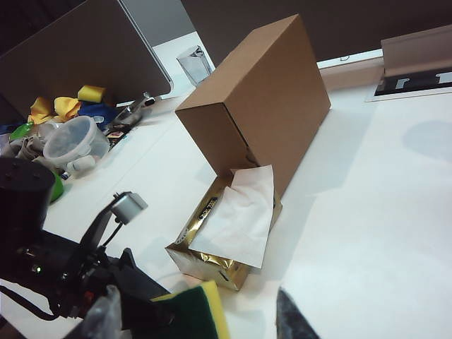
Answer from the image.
I'm wondering whether the brown cardboard box at [261, 106] is less wide than 10 cm.
[1] Yes
[2] No
[2] No
which of the brown cardboard box at [261, 106] and the plastic tub at [74, 141] does the camera see from farther away
[1] the plastic tub
[2] the brown cardboard box
[1] the plastic tub
Tell me the distance from the camera to the gold tissue pack at [219, 247].
[1] 8.6 cm
[2] 22.7 cm
[3] 37.0 cm
[4] 14.0 cm
[3] 37.0 cm
